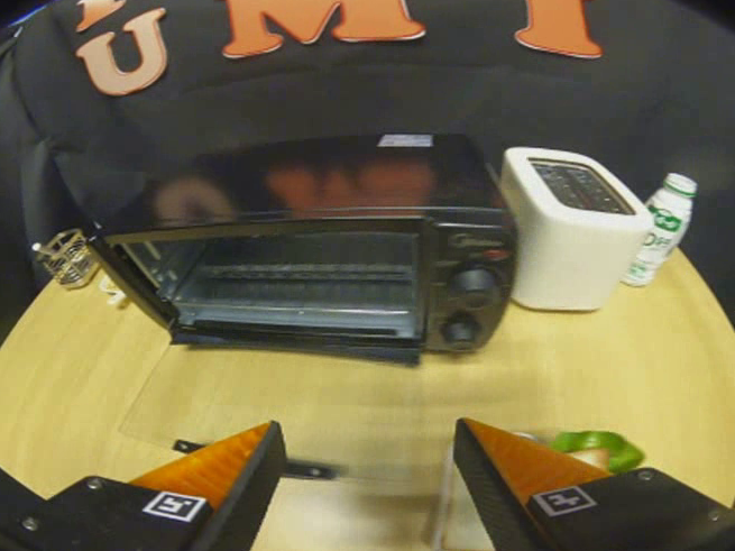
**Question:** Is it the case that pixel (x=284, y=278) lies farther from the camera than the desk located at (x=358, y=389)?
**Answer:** Yes.

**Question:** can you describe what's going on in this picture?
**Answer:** a black toaster oven with its door open sits on a light wood table, with a white appliance that looks like a toaster and a white and green bottle to its right. two black and orange gripper fingers reach in from the bottom, and something green is partly hidden behind the right one. behind it all is a dark cloth with big orange letters on it.

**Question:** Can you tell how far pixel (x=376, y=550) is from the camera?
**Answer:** 21.9 centimeters.

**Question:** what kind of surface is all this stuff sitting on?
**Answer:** a light wood table

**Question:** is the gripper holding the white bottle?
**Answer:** no, the bottle is standing off to the right, away from the gripper.

